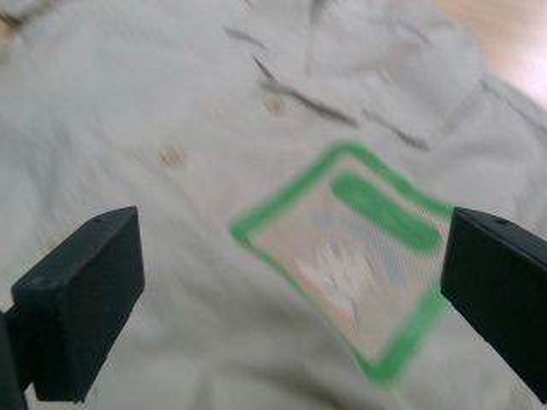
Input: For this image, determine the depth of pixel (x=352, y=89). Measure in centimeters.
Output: 24.9 cm.
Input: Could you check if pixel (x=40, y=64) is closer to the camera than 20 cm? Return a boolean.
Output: False
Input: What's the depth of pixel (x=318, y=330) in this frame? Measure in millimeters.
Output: 166 mm.
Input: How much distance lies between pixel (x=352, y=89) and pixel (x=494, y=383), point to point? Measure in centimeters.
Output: 18.1 cm.
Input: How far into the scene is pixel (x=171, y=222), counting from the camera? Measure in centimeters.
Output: 19.3 cm.
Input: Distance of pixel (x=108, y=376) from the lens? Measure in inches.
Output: 6.0 in.
